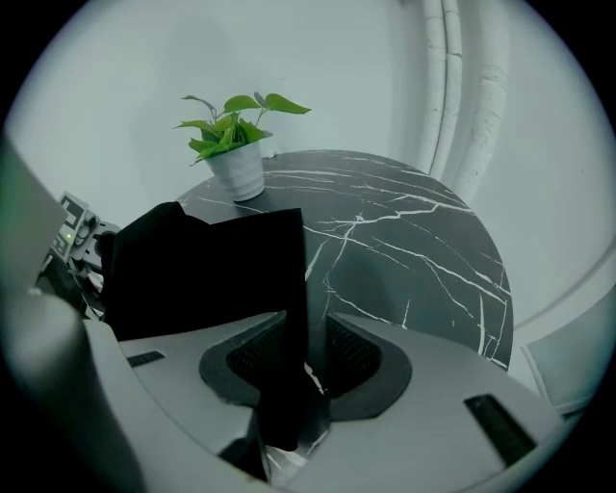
(1) What distance separates the spot at 300,141 from the camera? Give it in metres.
Solution: 0.531
(2) Find which of the spot at 229,173 and the spot at 273,146 lies farther from the camera.
Solution: spot at 273,146
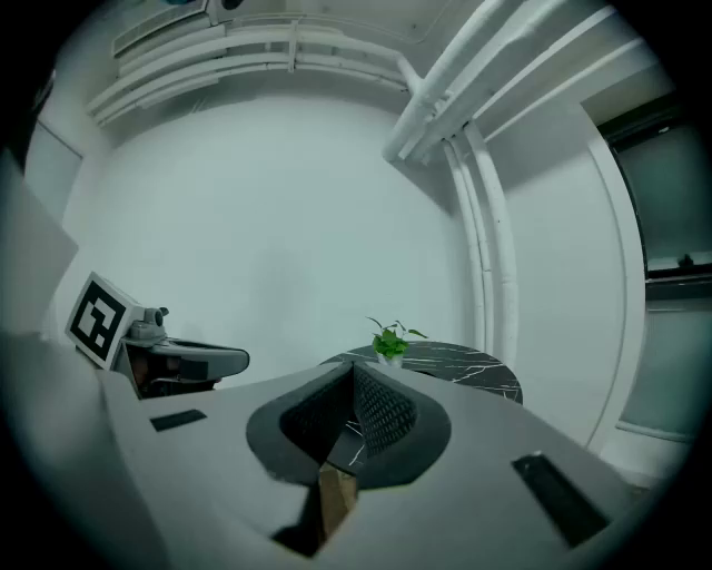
(3) What distance separates the spot at 313,332 from the camera? Give it in metres.
Solution: 0.880
(4) Find which of the spot at 218,174 and the spot at 462,278 lies farther from the camera.
Solution: spot at 462,278
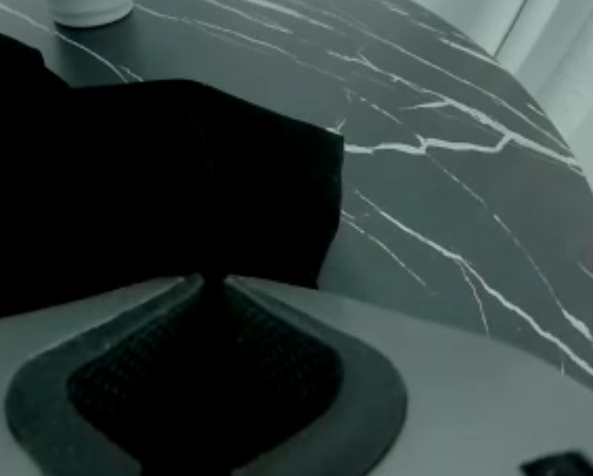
(5) What distance separates the spot at 95,15 from the camera? Give it in metres.
Solution: 0.171
(6) Find which of the spot at 112,49 and the spot at 344,284 lies farther from the camera.
Solution: spot at 112,49
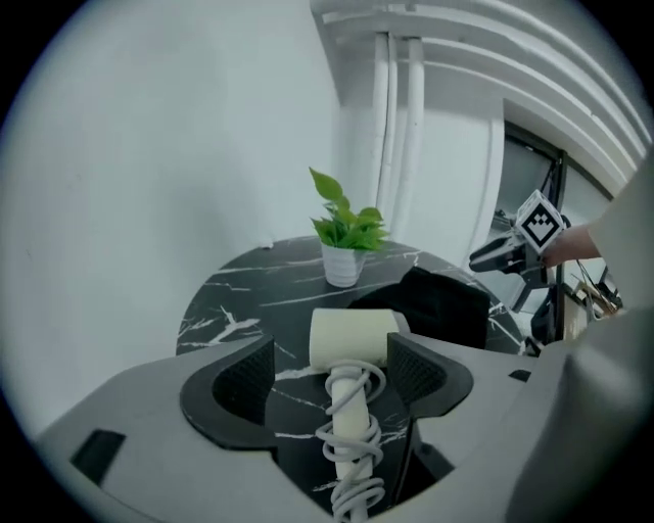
(7) What distance separates the spot at 215,230 from the camera? Give it in metres.
Solution: 0.367
(8) Find which of the spot at 239,280 and the spot at 458,152 lies farther from the camera.
Solution: spot at 458,152
